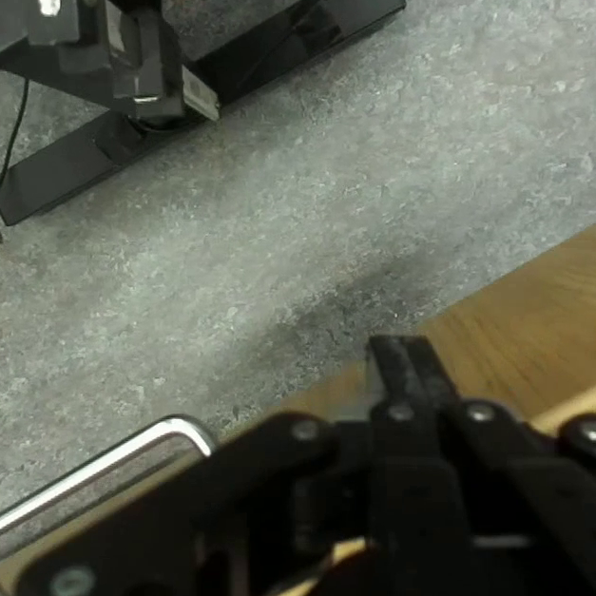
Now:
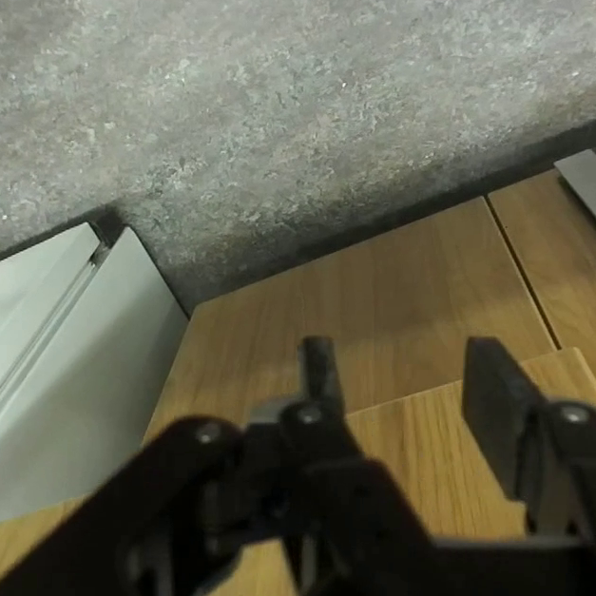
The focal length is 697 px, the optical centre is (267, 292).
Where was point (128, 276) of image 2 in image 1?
hidden
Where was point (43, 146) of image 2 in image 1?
[91, 410]
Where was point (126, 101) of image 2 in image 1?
[176, 354]
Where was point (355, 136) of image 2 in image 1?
hidden
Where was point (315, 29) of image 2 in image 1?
[359, 266]
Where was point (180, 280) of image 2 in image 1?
hidden
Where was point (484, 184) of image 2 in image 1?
hidden
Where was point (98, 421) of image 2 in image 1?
out of view
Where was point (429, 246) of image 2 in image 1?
hidden
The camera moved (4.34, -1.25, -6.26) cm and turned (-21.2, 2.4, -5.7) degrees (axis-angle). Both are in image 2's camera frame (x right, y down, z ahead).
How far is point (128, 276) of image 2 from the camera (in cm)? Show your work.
In image 1: hidden, so can't triangulate
Estimated depth ≈ 108.0 cm
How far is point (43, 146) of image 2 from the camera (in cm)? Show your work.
In image 1: (91, 410)
Lens distortion: small
Corrected for the turn = (91, 410) rotated by (21.2, -2.4, 5.7) degrees = (59, 129)
Disparity in y = 129 - 146 = -17 px
Pixels from centre = 129 - 292 = -163 px
Depth = (focal length · move down - pixels from centre · move ahead) / disparity = (697 · (-1.25) - (-163) · (-6.26)) / (-17) = (-871.25 - 1020.38) / (-17) = -1891.63 / (-17) = 111.3 cm
